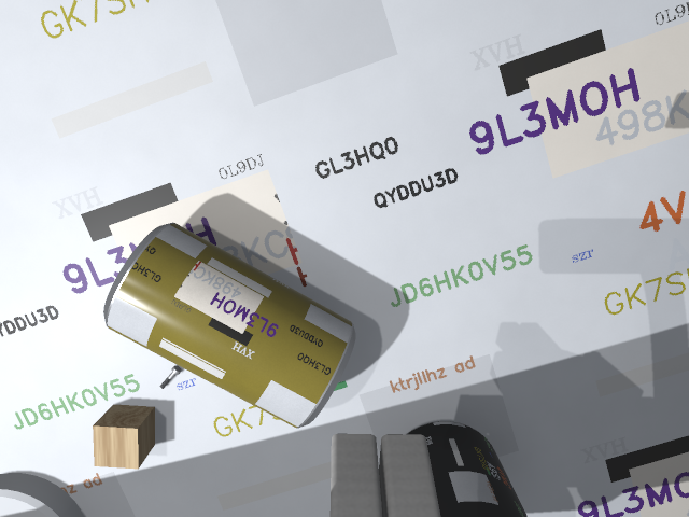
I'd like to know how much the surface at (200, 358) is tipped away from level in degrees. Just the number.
21

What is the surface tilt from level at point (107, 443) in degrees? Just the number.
0

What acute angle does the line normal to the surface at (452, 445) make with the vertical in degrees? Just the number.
90

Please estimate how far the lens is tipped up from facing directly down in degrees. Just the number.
11

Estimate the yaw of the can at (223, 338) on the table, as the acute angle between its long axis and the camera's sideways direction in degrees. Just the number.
30

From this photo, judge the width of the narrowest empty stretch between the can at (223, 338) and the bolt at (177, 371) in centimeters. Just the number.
3

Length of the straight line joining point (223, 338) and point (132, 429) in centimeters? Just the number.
11

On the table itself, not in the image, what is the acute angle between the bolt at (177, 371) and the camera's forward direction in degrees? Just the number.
38

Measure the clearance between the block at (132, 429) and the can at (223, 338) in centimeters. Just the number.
6

